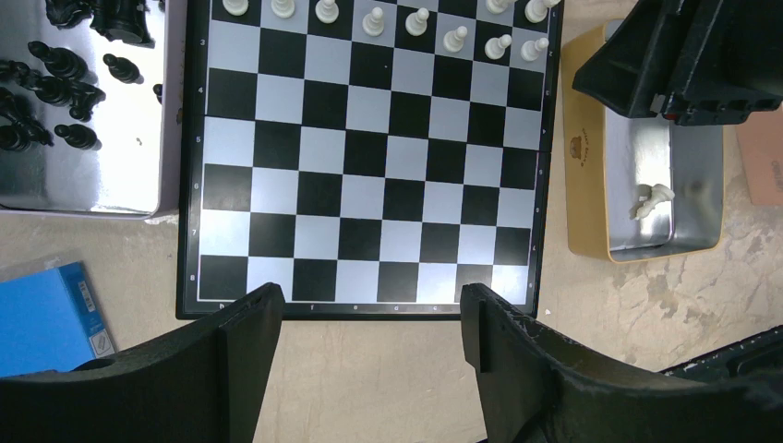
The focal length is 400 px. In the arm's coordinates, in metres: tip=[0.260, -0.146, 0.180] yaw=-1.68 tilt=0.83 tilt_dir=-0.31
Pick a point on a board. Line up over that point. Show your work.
Board: pixel (367, 140)
Spot straight below the gripper: (341, 254)
Error right in the picture ≈ 0.019 m
Error up in the picture ≈ 0.084 m
Picture right, in the arm's axes = (cos(yaw), sin(yaw)) = (cos(-1.68), sin(-1.68)) = (-0.109, -0.994)
Picture up, in the arm's axes = (-sin(yaw), cos(yaw)) = (0.994, -0.109)
Move = error right · picture right + error up · picture up = 0.019 · (-0.109, -0.994) + 0.084 · (0.994, -0.109) = (0.081, -0.028) m
Target = tip + move = (0.260, -0.146) + (0.081, -0.028) = (0.341, -0.174) m
Distance to move = √(0.081² + (-0.028)²) = 0.086 m
Lined up before moving (within 0.02 m)? 0.086 ≥ 0.02, so no
